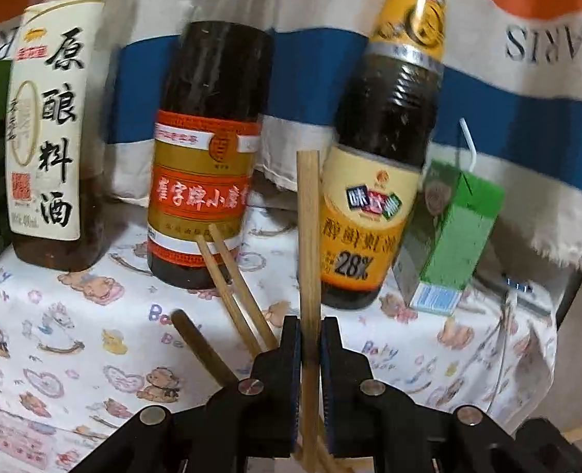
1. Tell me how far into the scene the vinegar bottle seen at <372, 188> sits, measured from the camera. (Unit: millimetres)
I'd say 172 millimetres.
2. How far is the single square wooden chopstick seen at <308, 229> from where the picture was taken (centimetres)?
10 centimetres from the camera.
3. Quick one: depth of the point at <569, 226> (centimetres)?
Maybe 16 centimetres.
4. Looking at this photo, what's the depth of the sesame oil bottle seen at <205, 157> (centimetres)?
Roughly 16 centimetres.
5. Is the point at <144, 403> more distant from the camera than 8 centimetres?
yep
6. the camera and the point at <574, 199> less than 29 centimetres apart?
yep
